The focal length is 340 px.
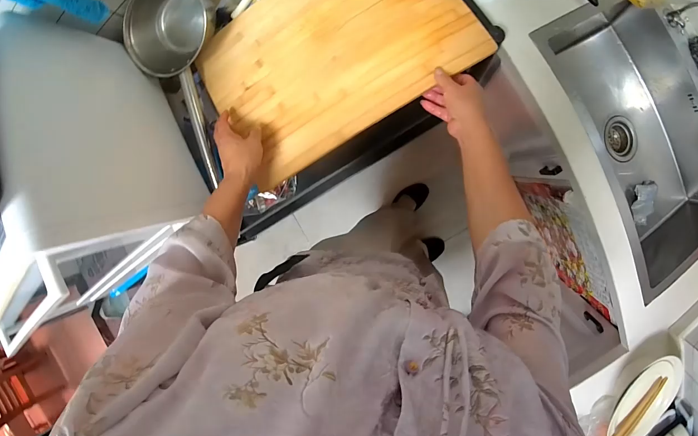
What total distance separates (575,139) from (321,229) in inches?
42.19

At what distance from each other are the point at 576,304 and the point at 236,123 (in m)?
0.982

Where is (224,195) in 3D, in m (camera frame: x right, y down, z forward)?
(-0.165, -0.030, 0.433)

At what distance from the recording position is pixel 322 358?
0.685 feet

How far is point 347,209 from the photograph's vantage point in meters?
1.339

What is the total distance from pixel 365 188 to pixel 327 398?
112.1 centimetres

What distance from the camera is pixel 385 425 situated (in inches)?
7.86

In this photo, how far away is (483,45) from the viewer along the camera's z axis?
1.448ft

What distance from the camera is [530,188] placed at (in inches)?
37.61

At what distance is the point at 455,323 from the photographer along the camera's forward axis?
27.4cm

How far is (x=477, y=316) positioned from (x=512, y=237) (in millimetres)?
92

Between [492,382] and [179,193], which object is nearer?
[492,382]

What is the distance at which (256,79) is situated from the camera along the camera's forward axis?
53.1cm

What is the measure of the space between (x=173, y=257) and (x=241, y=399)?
25.2cm

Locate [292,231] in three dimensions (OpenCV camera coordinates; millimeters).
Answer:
(-244, 60, 1475)

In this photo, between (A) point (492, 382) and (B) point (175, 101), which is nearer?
(A) point (492, 382)

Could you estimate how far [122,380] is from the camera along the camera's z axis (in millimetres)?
171

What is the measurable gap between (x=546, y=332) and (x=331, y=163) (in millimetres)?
726

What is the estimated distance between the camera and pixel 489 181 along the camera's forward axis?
0.366 meters

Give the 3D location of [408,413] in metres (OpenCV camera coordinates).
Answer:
(0.041, 0.128, 0.197)
